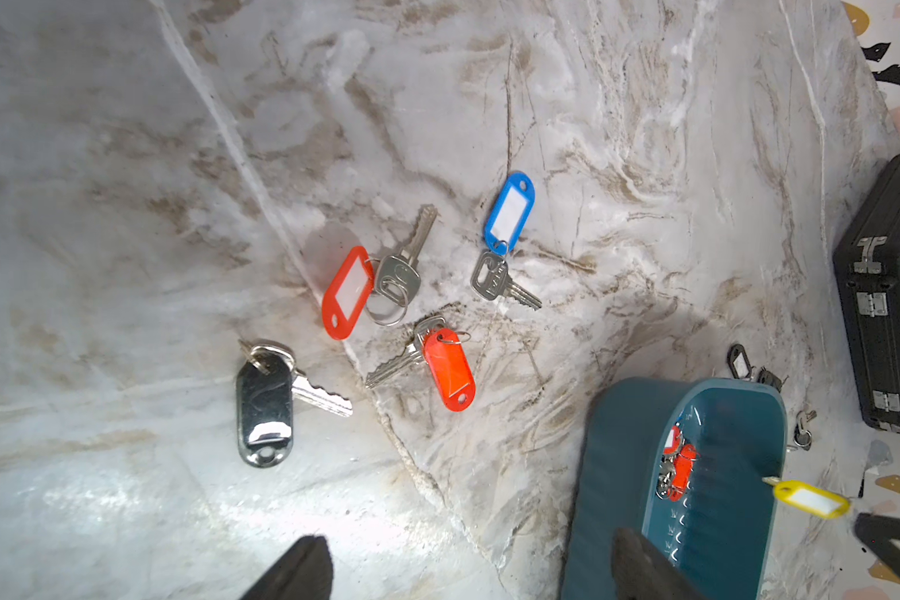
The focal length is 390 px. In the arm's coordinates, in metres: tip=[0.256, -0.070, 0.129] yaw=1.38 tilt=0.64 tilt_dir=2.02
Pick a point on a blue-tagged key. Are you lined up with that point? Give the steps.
Blue-tagged key: at (519, 194)
Going straight down, the gripper lands at: (353, 419)
Gap right in the picture ~ 0.096 m
Gap up in the picture ~ 0.112 m
Picture right, in the arm's axes = (cos(yaw), sin(yaw)) = (cos(1.38), sin(1.38)) = (0.190, 0.982)
Picture up, in the arm's axes = (-sin(yaw), cos(yaw)) = (-0.982, 0.190)
Move = gap right * picture right + gap up * picture up = 0.096 * (0.190, 0.982) + 0.112 * (-0.982, 0.190) = (-0.092, 0.116) m
Goal = tip + move = (0.256, -0.070) + (-0.092, 0.116) = (0.164, 0.046) m
Length of the move = sqrt((-0.092)**2 + 0.116**2) = 0.148 m
Lined up (within 0.02 m)? 0.148 >= 0.02, so no
